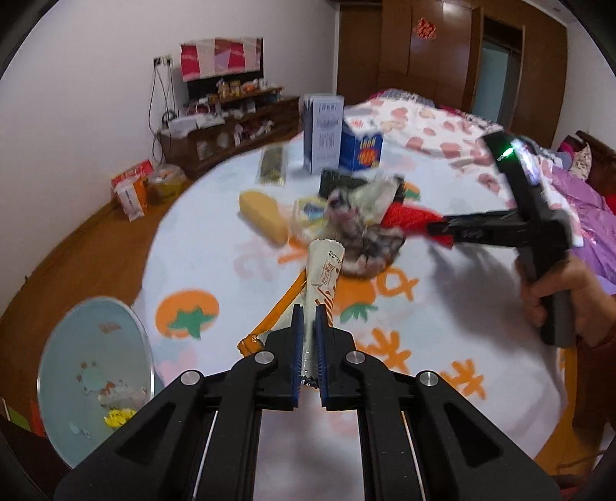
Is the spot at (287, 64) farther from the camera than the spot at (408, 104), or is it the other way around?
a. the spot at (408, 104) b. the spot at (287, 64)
b
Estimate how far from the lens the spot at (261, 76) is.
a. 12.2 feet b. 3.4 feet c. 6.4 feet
c
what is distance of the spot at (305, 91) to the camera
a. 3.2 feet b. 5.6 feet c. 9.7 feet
c
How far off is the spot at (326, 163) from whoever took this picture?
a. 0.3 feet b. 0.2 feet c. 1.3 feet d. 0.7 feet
c
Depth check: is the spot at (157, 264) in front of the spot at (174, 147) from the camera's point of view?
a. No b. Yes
b
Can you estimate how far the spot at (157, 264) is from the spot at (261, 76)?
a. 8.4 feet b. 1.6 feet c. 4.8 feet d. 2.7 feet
a
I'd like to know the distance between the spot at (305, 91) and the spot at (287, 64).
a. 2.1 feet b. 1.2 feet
a
